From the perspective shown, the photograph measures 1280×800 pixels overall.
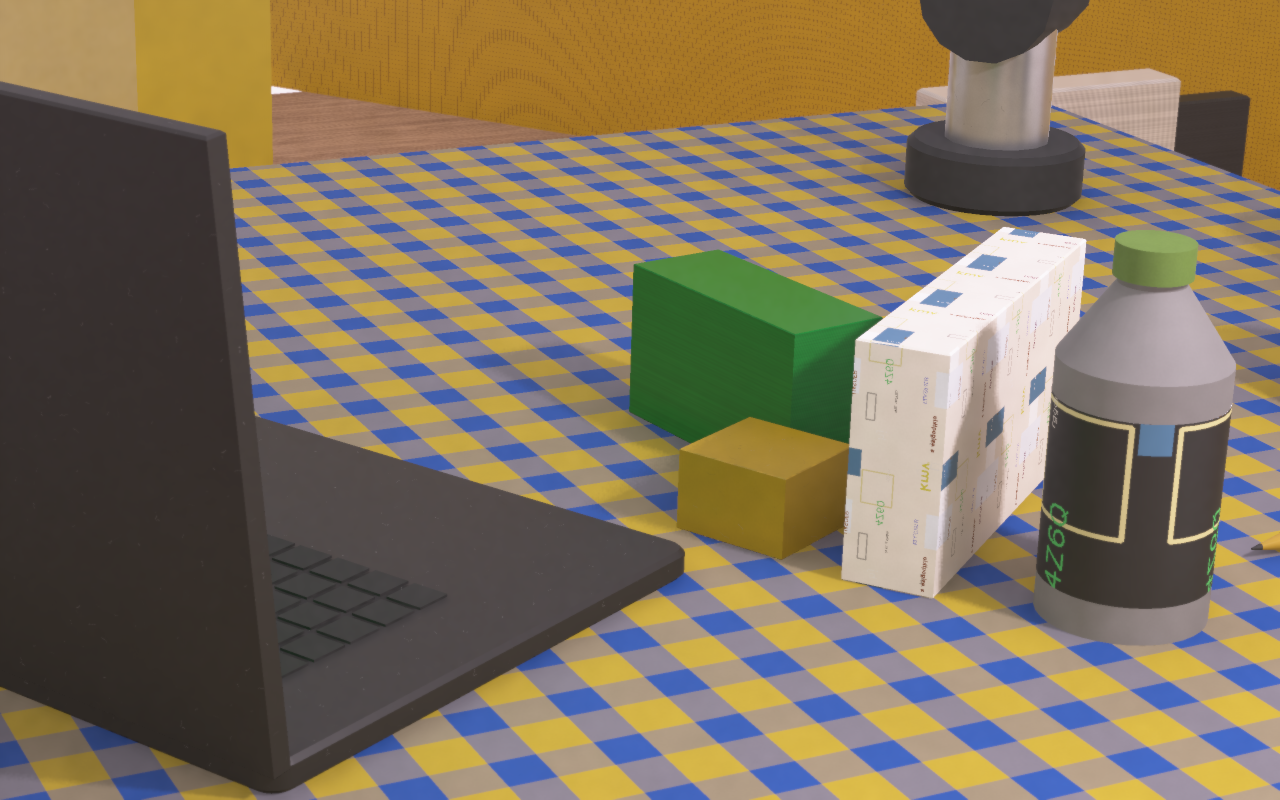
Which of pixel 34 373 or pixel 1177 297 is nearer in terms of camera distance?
pixel 34 373

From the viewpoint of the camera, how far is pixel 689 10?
512.2cm

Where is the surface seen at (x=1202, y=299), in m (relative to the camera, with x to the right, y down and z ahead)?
(0.298, -0.053, 1.389)

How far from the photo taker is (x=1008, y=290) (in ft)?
3.45

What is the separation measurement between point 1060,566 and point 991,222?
22.36 inches

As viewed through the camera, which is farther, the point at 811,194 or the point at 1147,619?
the point at 811,194

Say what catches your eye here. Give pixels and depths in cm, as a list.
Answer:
- box [955,409]: 99.1 cm
- bottle [1136,455]: 94.8 cm

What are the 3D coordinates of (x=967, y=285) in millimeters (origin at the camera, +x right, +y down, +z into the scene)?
(132, -46, 1057)

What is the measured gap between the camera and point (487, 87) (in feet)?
17.71

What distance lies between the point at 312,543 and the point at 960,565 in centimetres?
25.4

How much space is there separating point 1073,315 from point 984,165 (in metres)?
0.40

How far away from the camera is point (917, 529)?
1.00 meters

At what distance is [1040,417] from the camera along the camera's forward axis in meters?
1.11

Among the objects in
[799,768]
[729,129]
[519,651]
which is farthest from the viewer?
[729,129]

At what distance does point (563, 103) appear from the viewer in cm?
532.1

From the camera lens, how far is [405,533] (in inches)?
40.27

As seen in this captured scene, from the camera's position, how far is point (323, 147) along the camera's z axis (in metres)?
5.17

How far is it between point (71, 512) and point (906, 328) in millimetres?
331
